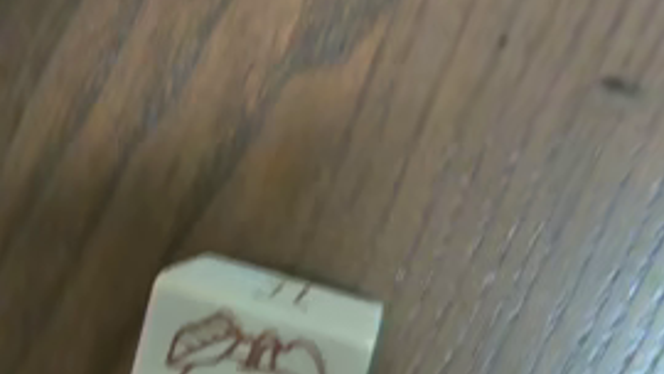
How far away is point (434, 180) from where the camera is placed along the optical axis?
0.13 meters

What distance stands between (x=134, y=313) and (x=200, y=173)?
27 millimetres

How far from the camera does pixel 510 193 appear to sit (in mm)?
128

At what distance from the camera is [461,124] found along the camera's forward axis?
0.13m

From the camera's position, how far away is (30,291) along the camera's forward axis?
0.443 ft

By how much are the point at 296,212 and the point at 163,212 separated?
0.02 meters

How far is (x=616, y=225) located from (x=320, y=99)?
49 millimetres

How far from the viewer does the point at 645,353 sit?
0.13 meters

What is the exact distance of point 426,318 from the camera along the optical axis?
0.13 metres

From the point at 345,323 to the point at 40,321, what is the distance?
61mm

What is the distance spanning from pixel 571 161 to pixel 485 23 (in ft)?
0.08

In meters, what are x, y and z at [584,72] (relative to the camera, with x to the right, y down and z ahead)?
(0.037, -0.017, 0.128)

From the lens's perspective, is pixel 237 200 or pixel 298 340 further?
pixel 237 200

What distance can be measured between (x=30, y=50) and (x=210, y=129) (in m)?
0.04

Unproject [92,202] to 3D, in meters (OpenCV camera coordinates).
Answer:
(-0.041, 0.003, 0.134)

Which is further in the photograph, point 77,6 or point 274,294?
point 77,6

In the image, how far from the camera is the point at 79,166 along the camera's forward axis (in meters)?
0.13

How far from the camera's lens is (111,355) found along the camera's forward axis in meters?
0.13

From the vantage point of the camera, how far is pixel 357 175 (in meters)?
0.13

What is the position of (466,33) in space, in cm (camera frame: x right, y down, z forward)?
(2.0, -2.3, 12.9)
